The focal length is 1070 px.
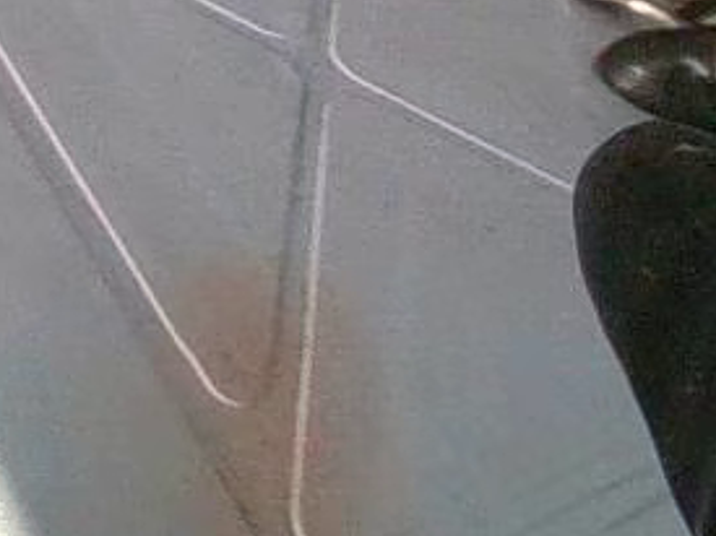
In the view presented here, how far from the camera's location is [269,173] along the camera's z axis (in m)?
0.179

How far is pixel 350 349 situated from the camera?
15.9 centimetres

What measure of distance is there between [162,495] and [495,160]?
0.113m

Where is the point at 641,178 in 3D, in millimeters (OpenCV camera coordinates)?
(24, -8, 96)

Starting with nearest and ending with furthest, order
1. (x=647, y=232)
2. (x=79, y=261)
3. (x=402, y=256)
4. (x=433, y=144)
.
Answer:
1. (x=647, y=232)
2. (x=79, y=261)
3. (x=402, y=256)
4. (x=433, y=144)

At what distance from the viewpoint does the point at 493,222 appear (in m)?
0.200

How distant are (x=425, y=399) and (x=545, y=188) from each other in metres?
0.072

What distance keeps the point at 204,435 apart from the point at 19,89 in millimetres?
66

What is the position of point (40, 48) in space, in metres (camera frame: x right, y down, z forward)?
(-0.054, -0.037, 0.173)

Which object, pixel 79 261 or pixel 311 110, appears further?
pixel 311 110

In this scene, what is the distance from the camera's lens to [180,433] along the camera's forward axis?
0.442 ft

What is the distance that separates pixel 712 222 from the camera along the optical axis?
8.6cm

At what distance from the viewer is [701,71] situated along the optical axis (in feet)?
0.801

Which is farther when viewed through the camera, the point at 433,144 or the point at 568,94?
the point at 568,94

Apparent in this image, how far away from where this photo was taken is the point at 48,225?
5.79 inches

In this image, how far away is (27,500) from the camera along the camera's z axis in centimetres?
11.9

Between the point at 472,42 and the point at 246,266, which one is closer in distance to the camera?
the point at 246,266

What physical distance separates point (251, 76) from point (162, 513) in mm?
96

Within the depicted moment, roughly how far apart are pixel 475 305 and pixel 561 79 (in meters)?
0.094

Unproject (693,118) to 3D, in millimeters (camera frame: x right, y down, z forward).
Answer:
(74, -34, 249)

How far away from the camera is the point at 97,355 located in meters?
0.136

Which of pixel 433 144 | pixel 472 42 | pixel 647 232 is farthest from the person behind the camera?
pixel 472 42

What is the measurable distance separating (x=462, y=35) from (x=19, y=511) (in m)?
0.166
